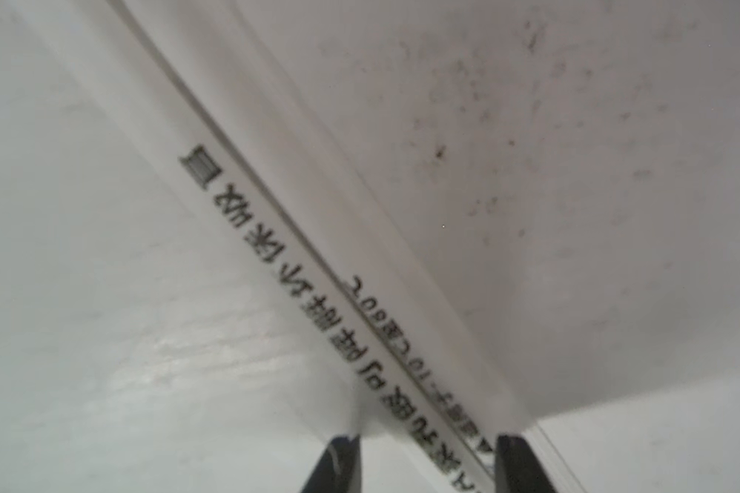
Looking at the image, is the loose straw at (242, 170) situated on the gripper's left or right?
left
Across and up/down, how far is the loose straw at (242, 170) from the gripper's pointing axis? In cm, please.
left by 2.9 cm, then up by 5.2 cm
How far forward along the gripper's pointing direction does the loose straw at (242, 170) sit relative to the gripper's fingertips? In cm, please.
1.3 cm
